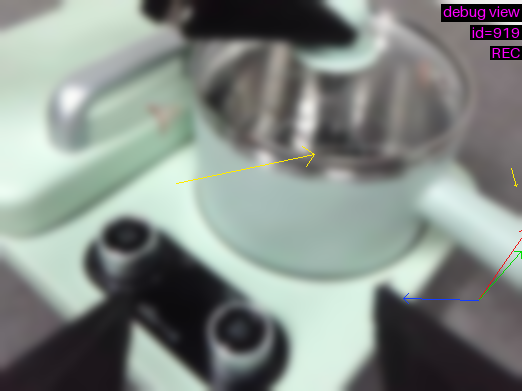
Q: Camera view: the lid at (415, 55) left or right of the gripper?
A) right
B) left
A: A
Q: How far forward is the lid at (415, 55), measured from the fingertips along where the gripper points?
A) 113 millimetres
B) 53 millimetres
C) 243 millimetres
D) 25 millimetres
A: C
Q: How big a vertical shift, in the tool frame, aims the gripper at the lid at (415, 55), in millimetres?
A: up: 10 millimetres
